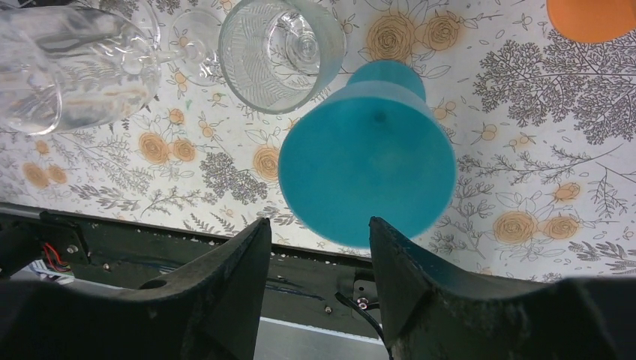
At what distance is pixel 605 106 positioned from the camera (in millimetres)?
261

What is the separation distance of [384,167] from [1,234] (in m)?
0.59

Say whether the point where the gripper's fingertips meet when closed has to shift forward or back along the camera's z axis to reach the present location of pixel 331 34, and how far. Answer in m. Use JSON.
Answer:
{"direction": "forward", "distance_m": 0.075}

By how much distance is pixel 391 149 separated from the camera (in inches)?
6.08

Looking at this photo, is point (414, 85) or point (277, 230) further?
point (277, 230)

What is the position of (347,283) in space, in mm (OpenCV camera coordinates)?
(33, 124, 403)

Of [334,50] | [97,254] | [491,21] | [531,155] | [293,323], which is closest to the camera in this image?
[334,50]

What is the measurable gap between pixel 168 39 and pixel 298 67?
0.455 ft

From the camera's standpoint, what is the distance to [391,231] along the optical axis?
0.389 ft

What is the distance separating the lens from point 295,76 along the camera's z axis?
300 millimetres

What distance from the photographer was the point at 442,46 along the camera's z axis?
26.8 cm

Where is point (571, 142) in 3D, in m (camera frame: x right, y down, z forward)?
(0.217, -0.036, 0.279)

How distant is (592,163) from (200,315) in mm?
344

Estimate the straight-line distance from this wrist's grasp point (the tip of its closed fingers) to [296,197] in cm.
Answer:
2.5

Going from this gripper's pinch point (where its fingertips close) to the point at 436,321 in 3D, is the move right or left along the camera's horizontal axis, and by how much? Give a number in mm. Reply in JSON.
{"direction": "right", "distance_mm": 23}

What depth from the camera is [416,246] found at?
0.340ft

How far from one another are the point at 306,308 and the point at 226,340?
1.252 ft

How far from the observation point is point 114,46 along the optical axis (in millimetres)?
188

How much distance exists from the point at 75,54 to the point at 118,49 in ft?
0.10

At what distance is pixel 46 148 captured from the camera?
0.42 m

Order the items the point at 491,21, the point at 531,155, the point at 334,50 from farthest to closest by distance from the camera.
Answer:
the point at 531,155
the point at 491,21
the point at 334,50

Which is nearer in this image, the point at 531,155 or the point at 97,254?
the point at 531,155

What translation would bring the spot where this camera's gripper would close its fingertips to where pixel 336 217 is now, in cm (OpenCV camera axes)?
(0.9, -0.1, 2.2)

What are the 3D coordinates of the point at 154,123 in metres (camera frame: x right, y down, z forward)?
(-0.190, -0.069, 0.367)

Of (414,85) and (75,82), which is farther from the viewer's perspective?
(414,85)

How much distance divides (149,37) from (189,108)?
77mm

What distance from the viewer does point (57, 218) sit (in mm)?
479
